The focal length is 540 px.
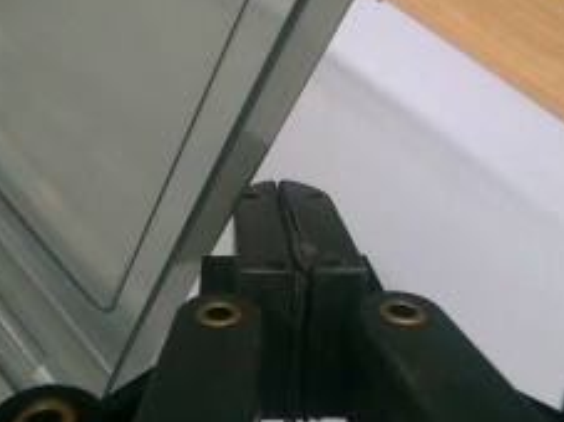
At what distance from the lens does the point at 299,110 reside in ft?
0.648

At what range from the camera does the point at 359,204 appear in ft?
0.596

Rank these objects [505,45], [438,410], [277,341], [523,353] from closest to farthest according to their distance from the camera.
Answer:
[438,410] → [277,341] → [523,353] → [505,45]

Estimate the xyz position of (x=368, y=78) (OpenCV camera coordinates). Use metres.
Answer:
(0.033, -0.051, 0.208)

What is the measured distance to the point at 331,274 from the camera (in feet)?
0.268

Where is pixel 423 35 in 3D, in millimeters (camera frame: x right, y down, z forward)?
(57, -71, 222)

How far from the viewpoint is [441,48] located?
220 mm

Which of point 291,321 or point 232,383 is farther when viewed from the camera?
point 291,321

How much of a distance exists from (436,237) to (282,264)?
10.8 cm

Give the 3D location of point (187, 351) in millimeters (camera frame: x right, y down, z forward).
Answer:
(-11, 17, 64)

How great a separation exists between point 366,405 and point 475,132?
0.489ft

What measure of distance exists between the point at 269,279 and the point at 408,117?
0.137 metres

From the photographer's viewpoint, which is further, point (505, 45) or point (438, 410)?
point (505, 45)

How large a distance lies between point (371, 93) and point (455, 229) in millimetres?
60

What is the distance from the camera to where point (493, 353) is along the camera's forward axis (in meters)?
0.162

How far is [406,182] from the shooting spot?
188mm

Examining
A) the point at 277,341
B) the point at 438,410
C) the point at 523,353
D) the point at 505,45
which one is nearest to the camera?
the point at 438,410

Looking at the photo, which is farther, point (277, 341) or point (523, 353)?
point (523, 353)

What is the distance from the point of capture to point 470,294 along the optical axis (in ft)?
0.560

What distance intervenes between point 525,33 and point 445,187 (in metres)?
0.115

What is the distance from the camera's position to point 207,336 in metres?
0.067

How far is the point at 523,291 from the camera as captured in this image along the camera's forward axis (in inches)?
6.81

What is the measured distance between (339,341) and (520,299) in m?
0.109
